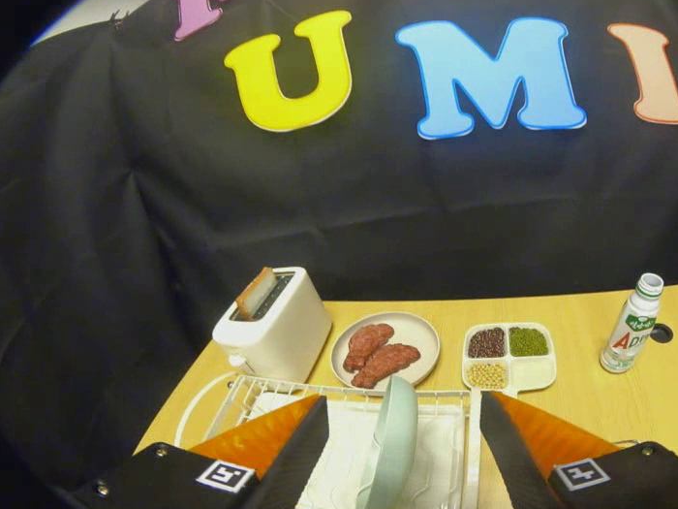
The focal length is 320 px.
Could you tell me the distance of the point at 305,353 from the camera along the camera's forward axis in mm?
555

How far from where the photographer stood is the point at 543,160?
51.1 centimetres

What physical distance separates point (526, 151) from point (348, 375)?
1.951 ft

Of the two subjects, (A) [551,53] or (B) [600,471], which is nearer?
(B) [600,471]

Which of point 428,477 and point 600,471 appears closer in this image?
point 600,471

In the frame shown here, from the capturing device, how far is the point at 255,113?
63.2 centimetres

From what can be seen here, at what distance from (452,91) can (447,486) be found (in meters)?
0.73

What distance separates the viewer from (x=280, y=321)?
503 mm

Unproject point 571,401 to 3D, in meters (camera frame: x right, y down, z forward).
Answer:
(0.332, 0.253, 0.326)

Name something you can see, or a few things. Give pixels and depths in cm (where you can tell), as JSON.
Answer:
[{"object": "white toaster", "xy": [273, 334], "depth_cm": 48.1}, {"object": "dish rack", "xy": [450, 455], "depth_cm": 31.4}, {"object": "wooden table", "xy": [654, 397], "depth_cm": 24.7}, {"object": "plate", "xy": [387, 449]}, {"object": "plastic bottle", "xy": [632, 324], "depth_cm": 27.8}, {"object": "divided tray", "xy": [508, 358], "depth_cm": 43.3}]

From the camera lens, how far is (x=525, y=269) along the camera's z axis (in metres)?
0.64

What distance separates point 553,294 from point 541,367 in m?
0.34

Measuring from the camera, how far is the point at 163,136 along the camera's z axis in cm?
70.4

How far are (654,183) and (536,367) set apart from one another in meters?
0.54

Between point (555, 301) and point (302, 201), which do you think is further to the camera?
point (302, 201)

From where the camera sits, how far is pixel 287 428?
4.41 inches

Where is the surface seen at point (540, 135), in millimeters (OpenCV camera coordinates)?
(374, -280, 487)

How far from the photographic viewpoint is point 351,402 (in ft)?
1.49
